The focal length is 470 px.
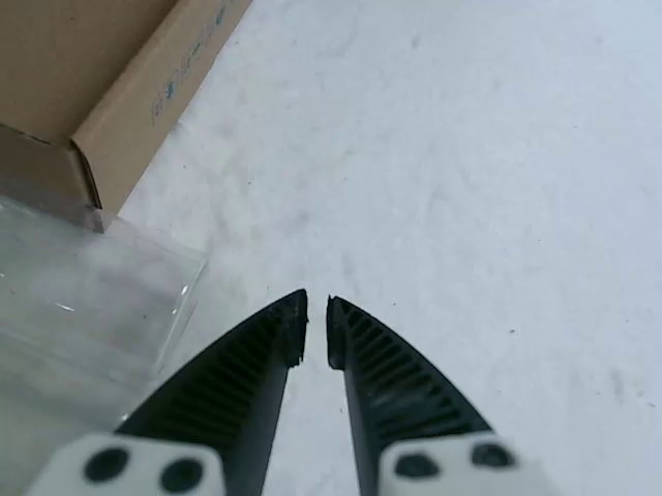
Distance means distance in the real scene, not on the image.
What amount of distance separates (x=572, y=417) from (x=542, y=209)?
0.366ft

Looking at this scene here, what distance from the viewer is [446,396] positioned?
0.309 feet

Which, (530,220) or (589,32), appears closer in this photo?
(530,220)

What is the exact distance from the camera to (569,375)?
236mm

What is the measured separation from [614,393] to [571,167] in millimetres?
132

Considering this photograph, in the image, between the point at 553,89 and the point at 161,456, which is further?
the point at 553,89

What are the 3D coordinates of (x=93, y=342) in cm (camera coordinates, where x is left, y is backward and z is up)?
(8.6, -16.2, -3.3)

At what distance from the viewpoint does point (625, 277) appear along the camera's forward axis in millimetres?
268

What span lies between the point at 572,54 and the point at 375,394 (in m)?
0.344

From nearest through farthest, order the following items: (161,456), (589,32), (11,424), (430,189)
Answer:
(161,456)
(11,424)
(430,189)
(589,32)

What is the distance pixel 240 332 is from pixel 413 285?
0.400ft

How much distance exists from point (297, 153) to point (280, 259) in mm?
59

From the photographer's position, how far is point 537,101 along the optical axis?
0.304m

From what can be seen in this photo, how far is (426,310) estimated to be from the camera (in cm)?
21.9

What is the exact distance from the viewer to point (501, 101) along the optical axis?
0.963 feet

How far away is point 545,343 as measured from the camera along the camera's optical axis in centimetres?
23.9

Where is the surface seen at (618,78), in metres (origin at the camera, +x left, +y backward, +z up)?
(-0.206, -0.349, 0.127)

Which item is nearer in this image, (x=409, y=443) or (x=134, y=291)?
(x=409, y=443)

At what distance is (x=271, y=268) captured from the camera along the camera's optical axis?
0.202 m

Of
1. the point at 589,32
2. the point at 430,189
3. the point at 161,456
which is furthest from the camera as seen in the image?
the point at 589,32

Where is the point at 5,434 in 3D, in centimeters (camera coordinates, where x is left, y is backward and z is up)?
(10.4, -14.4, -5.8)

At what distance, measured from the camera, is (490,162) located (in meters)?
0.268
